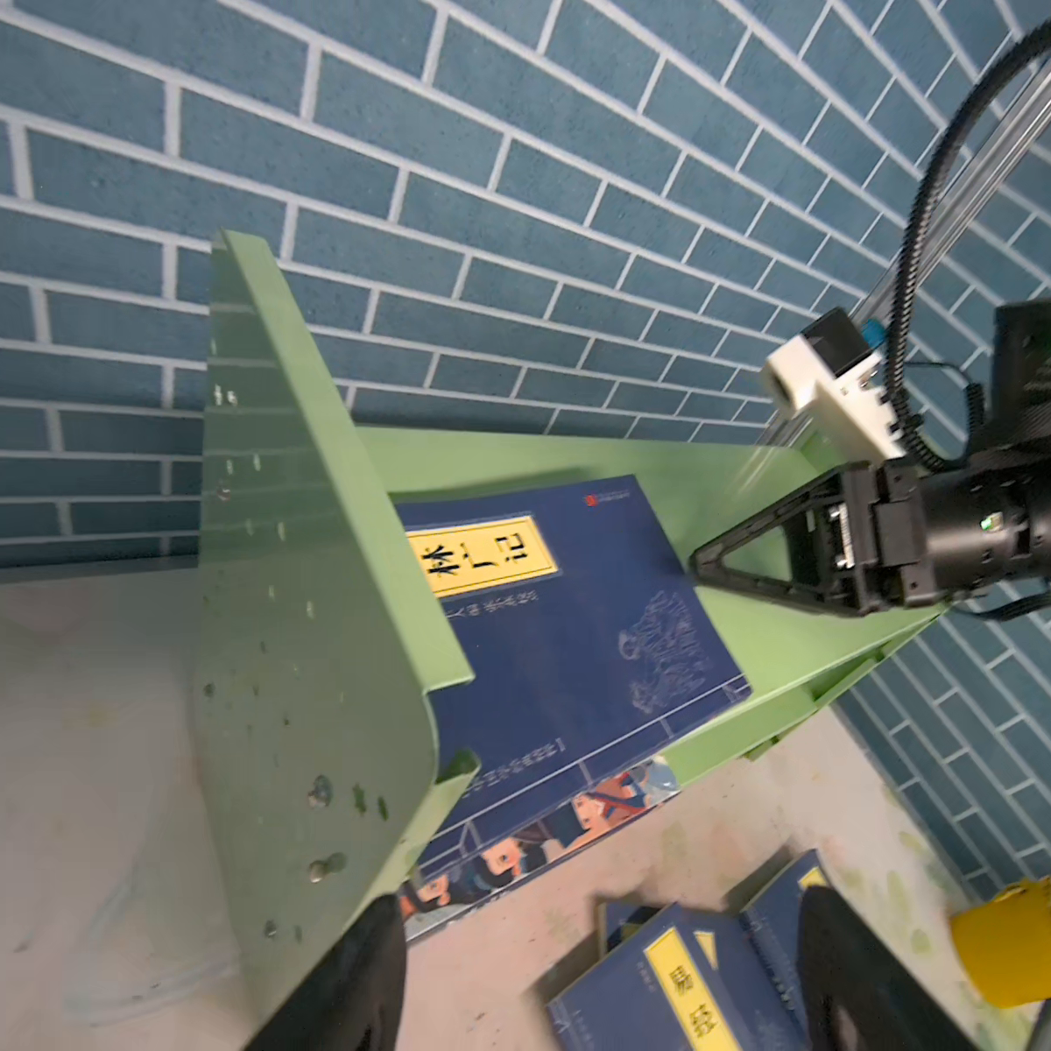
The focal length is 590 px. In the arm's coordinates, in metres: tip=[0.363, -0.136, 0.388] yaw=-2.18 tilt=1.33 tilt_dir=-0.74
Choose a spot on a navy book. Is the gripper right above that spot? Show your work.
Navy book: pixel (555, 574)
Going straight down, the gripper lands: below the picture
Offset right in the picture ≈ 0.023 m
Offset up in the picture ≈ 0.166 m
Picture right, in the arm's axes = (cos(yaw), sin(yaw)) = (cos(-2.18), sin(-2.18)) = (-0.572, -0.820)
Picture up, in the arm's axes = (-sin(yaw), cos(yaw)) = (0.820, -0.572)
Move = offset right · picture right + offset up · picture up = 0.023 · (-0.572, -0.820) + 0.166 · (0.820, -0.572) = (0.123, -0.114) m
New position = tip + move = (0.363, -0.136) + (0.123, -0.114) = (0.486, -0.250) m
Length of the move = √(0.123² + (-0.114)²) = 0.168 m
Lined up (within 0.02 m)? 0.168 ≥ 0.02, so no
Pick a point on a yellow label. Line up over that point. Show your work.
Yellow label: pixel (474, 556)
Going straight down, the gripper lands: below the picture
Offset right in the picture ≈ -0.015 m
Offset up in the picture ≈ 0.159 m
Picture right, in the arm's axes = (cos(yaw), sin(yaw)) = (cos(-2.18), sin(-2.18)) = (-0.572, -0.820)
Picture up, in the arm's axes = (-sin(yaw), cos(yaw)) = (0.820, -0.572)
Move = offset right · picture right + offset up · picture up = -0.015 · (-0.572, -0.820) + 0.159 · (0.820, -0.572) = (0.139, -0.079) m
New position = tip + move = (0.363, -0.136) + (0.139, -0.079) = (0.502, -0.215) m
Length of the move = √(0.139² + (-0.079)²) = 0.160 m
Lined up already (within 0.02 m)? 0.160 ≥ 0.02, so no
